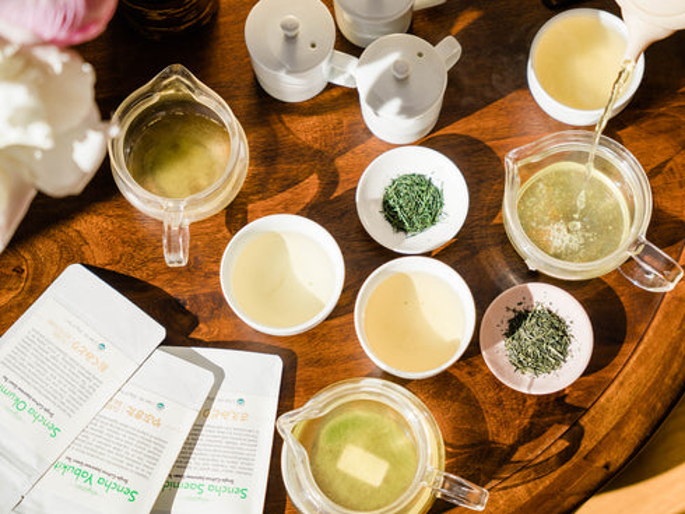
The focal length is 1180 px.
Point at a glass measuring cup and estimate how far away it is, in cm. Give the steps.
Location: (172, 106)
Edge pixels: (167, 67), (185, 264)
Apparent size = sqrt((185 - 167)^2 + (264 - 67)^2) = 198 px
Actual size ≈ 14.0 cm
Depth = focal length * actual size / apparent size = 1180 * 14.0 / 198 = 83.4 cm
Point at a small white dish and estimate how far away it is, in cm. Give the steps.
Location: (284, 274)
Edge pixels: (220, 274), (344, 273)
Apparent size = sqrt((344 - 220)^2 + (274 - 273)^2) = 124 px
Actual size ≈ 9.0 cm
Depth = focal length * actual size / apparent size = 1180 * 9.0 / 124 = 85.6 cm
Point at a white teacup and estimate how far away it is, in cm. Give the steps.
Location: (579, 66)
Edge pixels: (564, 122), (596, 9)
Apparent size = sqrt((596 - 564)^2 + (122 - 9)^2) = 117 px
Actual size ≈ 8.8 cm
Depth = focal length * actual size / apparent size = 1180 * 8.8 / 117 = 88.8 cm
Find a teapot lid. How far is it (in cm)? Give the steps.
Location: (400, 76)
Edge pixels: (357, 73), (446, 78)
Apparent size = sqrt((446 - 357)^2 + (78 - 73)^2) = 89 px
Actual size ≈ 6.4 cm
Depth = focal length * actual size / apparent size = 1180 * 6.4 / 89 = 84.9 cm
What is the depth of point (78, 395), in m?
0.819
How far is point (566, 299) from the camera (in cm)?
85.6
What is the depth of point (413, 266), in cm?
84.3
